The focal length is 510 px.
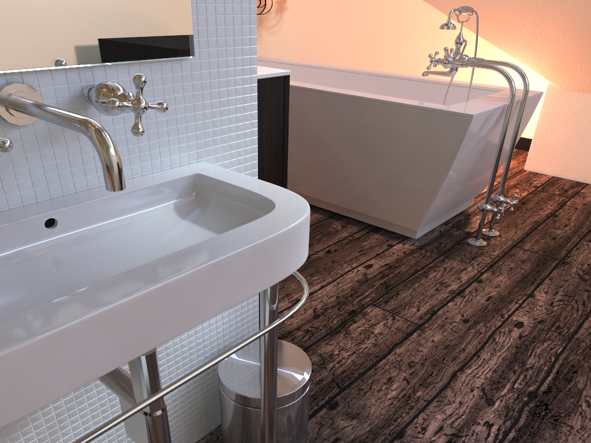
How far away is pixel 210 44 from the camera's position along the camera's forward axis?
3.03 ft

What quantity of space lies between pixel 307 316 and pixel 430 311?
0.47 m

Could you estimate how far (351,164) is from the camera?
2421mm

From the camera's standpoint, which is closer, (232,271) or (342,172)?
(232,271)

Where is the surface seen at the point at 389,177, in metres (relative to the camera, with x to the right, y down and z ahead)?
(0.43, -0.29, 2.30)

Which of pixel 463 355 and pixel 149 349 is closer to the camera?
pixel 149 349

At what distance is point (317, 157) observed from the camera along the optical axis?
100 inches

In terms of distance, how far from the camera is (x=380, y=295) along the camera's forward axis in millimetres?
2007

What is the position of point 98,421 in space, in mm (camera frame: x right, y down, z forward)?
(-406, 371, 1053)

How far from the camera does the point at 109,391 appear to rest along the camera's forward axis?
1.04 m

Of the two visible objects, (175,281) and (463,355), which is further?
(463,355)

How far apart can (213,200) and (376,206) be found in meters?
1.62

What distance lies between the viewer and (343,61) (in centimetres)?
486

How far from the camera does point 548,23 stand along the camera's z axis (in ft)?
9.50

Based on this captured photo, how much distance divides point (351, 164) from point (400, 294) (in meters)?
0.72

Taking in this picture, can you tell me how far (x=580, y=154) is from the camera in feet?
10.8

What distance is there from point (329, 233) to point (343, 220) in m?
0.19

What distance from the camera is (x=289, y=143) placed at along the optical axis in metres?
2.63

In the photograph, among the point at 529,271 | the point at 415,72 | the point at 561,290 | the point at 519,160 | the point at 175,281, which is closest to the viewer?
the point at 175,281

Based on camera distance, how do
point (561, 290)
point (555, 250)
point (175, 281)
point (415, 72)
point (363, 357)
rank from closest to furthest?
point (175, 281)
point (363, 357)
point (561, 290)
point (555, 250)
point (415, 72)

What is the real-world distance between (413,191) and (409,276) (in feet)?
1.26

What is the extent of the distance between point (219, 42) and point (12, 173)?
1.40ft

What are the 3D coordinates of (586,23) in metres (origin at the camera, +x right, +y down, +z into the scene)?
(1.58, -1.19, 2.77)
